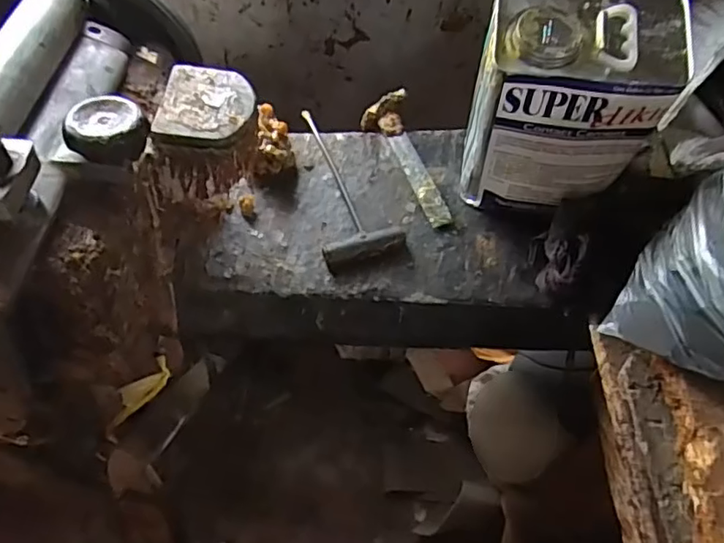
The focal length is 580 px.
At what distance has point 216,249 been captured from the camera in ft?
2.14

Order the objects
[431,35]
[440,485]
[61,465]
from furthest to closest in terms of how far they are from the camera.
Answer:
[440,485] > [431,35] > [61,465]

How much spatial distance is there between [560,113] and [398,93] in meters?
0.29

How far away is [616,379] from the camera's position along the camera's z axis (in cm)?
55.3

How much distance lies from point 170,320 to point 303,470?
82.4 cm

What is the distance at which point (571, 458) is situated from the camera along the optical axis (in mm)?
924

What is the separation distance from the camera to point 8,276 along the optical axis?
370 mm

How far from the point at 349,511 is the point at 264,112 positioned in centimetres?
90.6

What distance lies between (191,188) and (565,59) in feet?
1.13

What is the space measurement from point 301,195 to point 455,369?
629 millimetres

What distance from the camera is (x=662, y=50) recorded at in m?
0.48

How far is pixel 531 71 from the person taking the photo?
48.0 cm

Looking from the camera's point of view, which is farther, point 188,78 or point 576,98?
point 188,78

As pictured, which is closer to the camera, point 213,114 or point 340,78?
point 213,114

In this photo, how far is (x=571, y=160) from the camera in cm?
55.6

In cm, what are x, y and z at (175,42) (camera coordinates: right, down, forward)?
(-19.0, -23.2, 59.3)

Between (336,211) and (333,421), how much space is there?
0.79 metres

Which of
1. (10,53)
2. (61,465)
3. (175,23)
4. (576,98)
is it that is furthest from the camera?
(61,465)

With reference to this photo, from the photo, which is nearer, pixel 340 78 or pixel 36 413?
pixel 36 413

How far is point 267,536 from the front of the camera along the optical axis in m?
1.22

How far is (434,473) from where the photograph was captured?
4.311 ft

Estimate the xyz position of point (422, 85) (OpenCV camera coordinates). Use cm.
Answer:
(10.9, -33.6, 105.6)

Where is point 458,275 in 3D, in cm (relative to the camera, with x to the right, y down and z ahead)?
(10.6, 0.4, 64.2)
